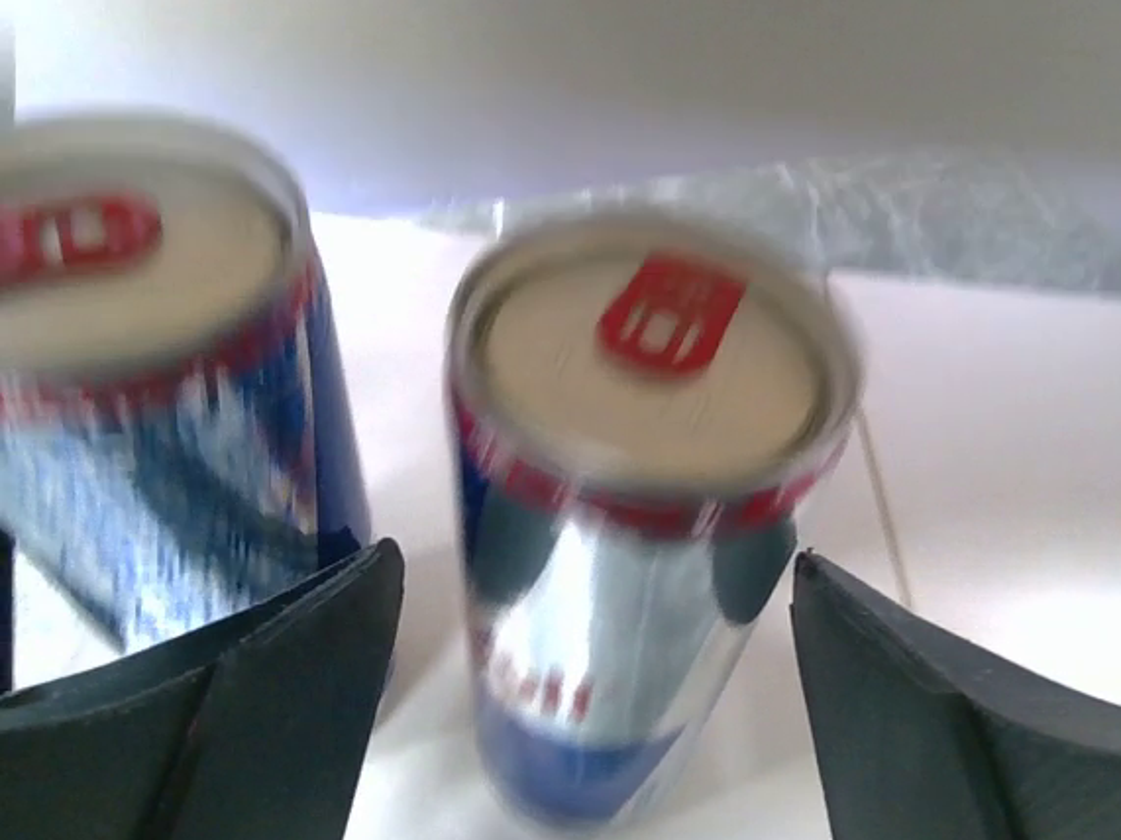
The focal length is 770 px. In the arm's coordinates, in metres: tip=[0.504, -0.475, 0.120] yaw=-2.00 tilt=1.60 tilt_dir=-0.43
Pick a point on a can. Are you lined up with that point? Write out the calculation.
Can: at (652, 383)
Going straight down, the gripper lands at: (595, 567)
Offset right in the image: about -0.001 m
Offset up in the image: about -0.017 m, after correcting for the viewing angle (in raw pixels, the point is above the landing spot)
Image right, in the arm's axes = (cos(yaw), sin(yaw)) = (cos(-2.00), sin(-2.00)) = (-0.416, -0.909)
Image up, in the arm's axes = (-sin(yaw), cos(yaw)) = (0.909, -0.416)
Move = offset right * image right + offset up * image up = -0.001 * (-0.416, -0.909) + (-0.017) * (0.909, -0.416) = (-0.015, 0.008) m
Target = tip + move = (0.504, -0.475) + (-0.015, 0.008) = (0.489, -0.467) m
Length of the move = sqrt((-0.015)^2 + 0.008^2) = 0.017 m
Lined up (within 0.02 m)? 0.017 < 0.02, so yes
